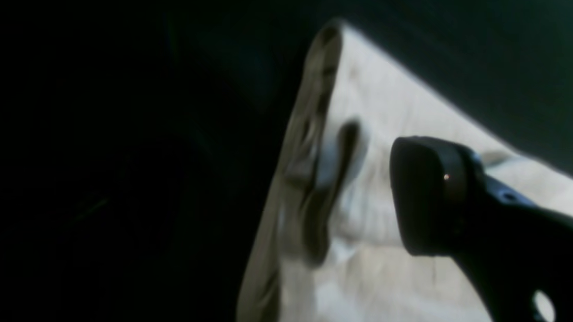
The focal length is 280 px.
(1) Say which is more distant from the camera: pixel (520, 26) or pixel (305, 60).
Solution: Pixel (520, 26).
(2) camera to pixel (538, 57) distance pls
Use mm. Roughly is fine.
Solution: The camera is 300 mm from pixel (538, 57).
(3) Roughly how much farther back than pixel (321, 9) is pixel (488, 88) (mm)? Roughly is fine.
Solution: Estimated 80 mm.
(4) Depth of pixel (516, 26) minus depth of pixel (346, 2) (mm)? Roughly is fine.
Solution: Depth difference is 101 mm.
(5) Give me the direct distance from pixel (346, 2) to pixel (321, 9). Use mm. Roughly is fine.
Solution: I'd say 22 mm.
